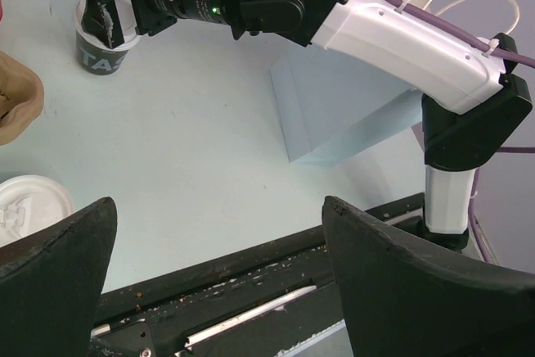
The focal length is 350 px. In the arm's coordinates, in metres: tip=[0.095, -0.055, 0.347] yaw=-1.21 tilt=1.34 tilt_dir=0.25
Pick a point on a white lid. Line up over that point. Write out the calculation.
White lid: pixel (29, 203)
Spot straight below the gripper: (100, 283)
Error right in the image ~ -0.095 m
Error up in the image ~ 0.080 m
Image right, in the arm's axes = (cos(yaw), sin(yaw)) = (cos(-1.21), sin(-1.21)) = (0.353, -0.936)
Image up, in the arm's axes = (-sin(yaw), cos(yaw)) = (0.936, 0.353)
Move = error right * image right + error up * image up = -0.095 * (0.353, -0.936) + 0.080 * (0.936, 0.353) = (0.041, 0.117) m
Goal = tip + move = (0.095, -0.055) + (0.041, 0.117) = (0.136, 0.062) m
Distance to move = sqrt(0.041**2 + 0.117**2) = 0.124 m
Already lined up (within 0.02 m)? 0.124 >= 0.02, so no
